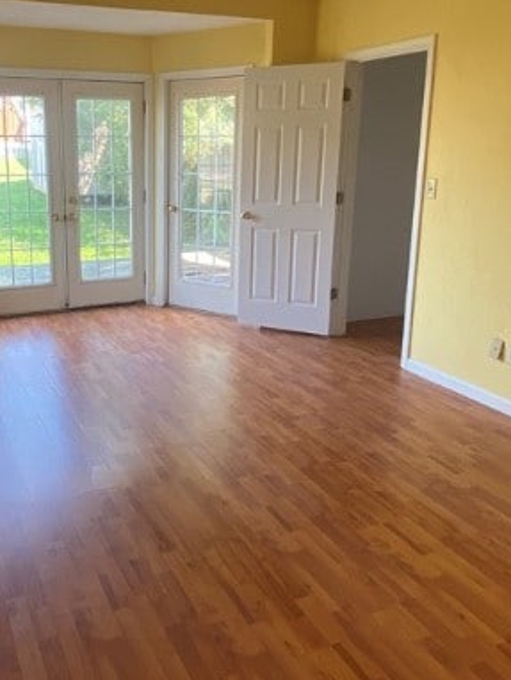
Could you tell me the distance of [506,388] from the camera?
3.68 m

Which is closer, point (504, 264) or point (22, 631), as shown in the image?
point (22, 631)

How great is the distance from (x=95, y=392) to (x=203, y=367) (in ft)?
2.68

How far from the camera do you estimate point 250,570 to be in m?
2.30

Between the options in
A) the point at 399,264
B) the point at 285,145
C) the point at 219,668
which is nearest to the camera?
the point at 219,668

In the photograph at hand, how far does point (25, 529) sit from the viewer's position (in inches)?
93.8

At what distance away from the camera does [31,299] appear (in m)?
5.09

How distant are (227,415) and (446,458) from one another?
43.4 inches

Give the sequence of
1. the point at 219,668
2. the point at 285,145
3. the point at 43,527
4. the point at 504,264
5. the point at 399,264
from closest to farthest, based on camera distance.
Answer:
1. the point at 219,668
2. the point at 43,527
3. the point at 504,264
4. the point at 285,145
5. the point at 399,264

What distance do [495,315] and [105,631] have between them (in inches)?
104

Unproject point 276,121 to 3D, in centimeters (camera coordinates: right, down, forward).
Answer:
(14, -162, 453)

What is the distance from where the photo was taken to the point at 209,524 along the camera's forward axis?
8.32 feet

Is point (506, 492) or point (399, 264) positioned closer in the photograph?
point (506, 492)

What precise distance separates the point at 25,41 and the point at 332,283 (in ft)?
9.90

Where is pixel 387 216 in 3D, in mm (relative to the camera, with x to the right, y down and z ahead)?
(1040, -1033, 5236)

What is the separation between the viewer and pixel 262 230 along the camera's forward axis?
4.78 meters

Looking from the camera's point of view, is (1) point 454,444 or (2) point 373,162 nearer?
(1) point 454,444

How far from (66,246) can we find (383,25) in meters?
2.95

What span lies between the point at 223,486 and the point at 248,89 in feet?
9.93

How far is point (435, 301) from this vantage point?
402 centimetres

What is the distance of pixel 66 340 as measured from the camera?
453cm

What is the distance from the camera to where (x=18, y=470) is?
2775 mm

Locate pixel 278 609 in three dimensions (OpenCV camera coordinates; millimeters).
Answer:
(56, 858, 2126)
